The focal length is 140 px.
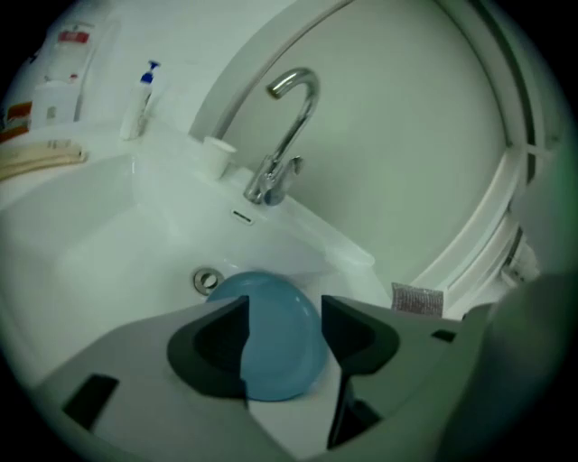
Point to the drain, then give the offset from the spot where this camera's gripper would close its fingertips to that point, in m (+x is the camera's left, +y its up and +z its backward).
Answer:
(207,281), offset (0.178, -0.054, -0.141)

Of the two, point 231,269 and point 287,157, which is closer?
point 231,269

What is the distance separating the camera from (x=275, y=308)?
0.928ft

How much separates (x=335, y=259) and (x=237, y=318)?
0.374 metres

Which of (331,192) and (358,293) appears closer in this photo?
(358,293)

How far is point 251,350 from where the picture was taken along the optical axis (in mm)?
194

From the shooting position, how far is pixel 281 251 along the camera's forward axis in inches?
12.75

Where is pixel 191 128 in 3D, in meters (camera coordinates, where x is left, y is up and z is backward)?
(0.266, 0.280, -0.272)

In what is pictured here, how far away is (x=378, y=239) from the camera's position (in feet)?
2.015

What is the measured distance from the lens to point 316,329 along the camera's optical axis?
269mm

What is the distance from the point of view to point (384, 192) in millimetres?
503

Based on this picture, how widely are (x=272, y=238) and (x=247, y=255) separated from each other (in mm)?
72

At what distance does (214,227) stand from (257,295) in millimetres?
180

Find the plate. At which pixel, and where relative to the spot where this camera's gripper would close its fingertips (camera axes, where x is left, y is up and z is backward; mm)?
(270, 347), offset (43, -172, -104)

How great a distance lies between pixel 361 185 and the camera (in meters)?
0.492

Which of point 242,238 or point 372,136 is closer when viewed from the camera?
point 242,238

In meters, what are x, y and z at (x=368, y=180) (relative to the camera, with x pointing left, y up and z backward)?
(-0.316, 0.203, -0.480)

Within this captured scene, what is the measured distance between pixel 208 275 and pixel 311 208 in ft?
1.394

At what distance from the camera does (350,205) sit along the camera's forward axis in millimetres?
532
